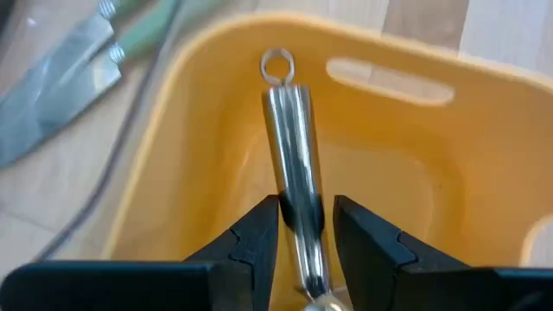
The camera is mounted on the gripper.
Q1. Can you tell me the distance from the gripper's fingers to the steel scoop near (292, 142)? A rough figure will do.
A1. 0.03m

